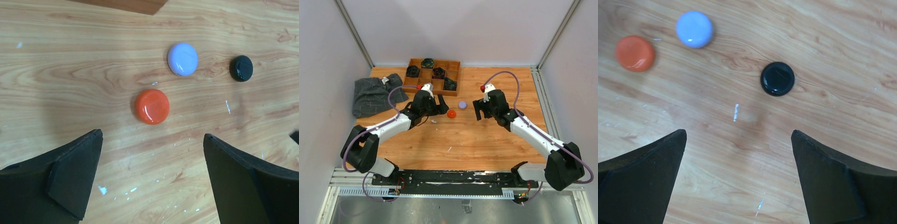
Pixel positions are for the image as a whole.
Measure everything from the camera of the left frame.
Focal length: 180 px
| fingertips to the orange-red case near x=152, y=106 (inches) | 3.8 |
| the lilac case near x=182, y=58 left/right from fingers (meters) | 0.042 right |
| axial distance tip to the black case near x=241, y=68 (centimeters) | 19.5 |
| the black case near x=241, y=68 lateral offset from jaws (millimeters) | 157 right |
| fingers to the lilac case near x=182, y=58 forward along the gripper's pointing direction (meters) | 0.151 |
